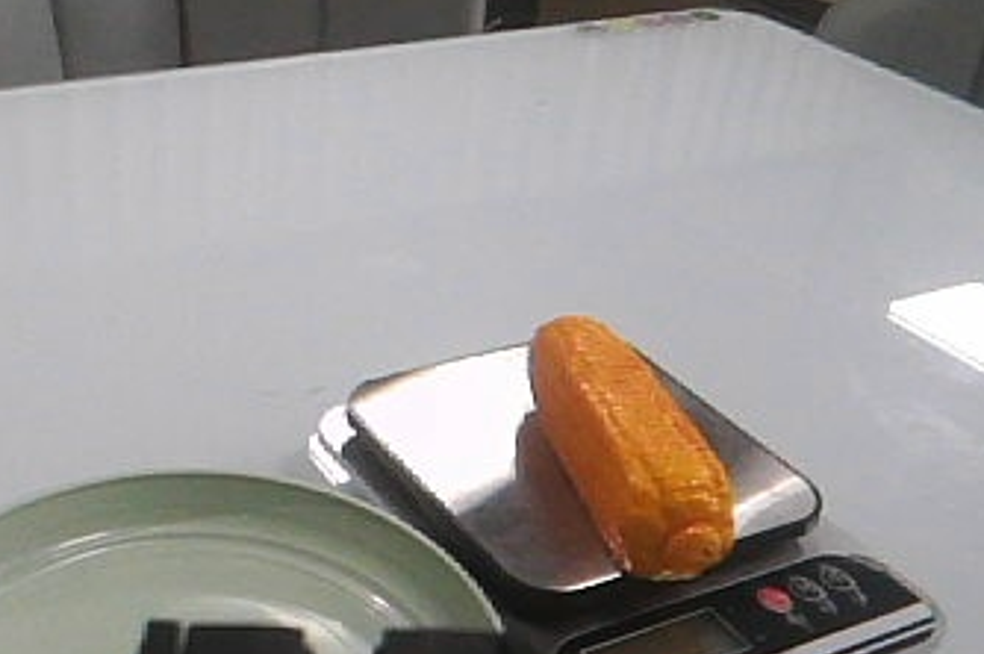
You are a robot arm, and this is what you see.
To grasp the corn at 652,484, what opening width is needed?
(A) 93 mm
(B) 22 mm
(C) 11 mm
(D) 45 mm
D
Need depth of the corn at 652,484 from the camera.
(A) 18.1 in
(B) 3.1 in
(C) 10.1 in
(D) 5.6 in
A
